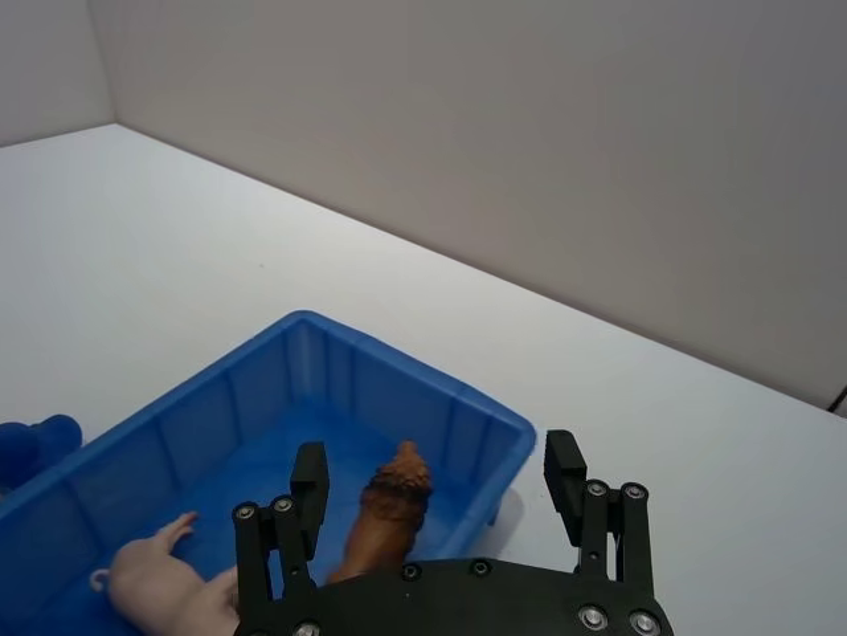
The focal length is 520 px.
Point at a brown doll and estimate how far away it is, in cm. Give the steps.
Location: (392, 504)
Endpoints: (360, 508), (417, 530)
Apparent span = √((417 - 360)² + (530 - 508)²) = 61 px
Actual span ≈ 3.0 cm
Depth = focal length × actual span / apparent span = 520 × 3.0 / 61 = 25.6 cm
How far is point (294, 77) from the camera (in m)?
0.573
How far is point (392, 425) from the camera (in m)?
0.345
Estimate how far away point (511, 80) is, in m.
0.443
